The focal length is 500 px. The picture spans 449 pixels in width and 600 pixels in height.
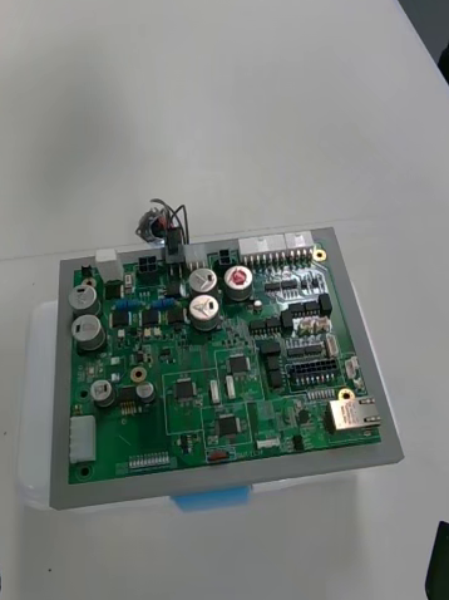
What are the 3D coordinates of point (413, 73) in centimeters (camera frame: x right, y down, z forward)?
(25.9, -31.1, 67.2)

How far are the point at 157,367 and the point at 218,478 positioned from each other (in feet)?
0.243

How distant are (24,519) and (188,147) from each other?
0.438 metres

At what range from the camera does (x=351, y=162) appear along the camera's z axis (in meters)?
0.584

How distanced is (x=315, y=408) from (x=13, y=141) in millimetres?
539

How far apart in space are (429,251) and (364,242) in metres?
0.067

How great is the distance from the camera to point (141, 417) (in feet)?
0.918

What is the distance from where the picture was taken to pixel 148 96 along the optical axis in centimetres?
66.2

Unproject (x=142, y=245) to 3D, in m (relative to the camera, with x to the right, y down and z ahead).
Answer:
(-0.087, -0.058, 0.525)

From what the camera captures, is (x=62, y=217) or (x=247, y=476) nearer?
(x=247, y=476)

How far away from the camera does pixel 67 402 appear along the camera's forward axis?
0.931ft

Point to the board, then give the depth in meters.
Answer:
(220, 378), 0.290 meters

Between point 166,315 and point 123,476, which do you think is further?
point 166,315

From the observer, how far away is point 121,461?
268 millimetres

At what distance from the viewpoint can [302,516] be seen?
15.13 inches

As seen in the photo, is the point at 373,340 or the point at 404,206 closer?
the point at 373,340

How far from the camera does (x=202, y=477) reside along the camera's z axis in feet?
0.864

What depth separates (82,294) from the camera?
0.303 meters
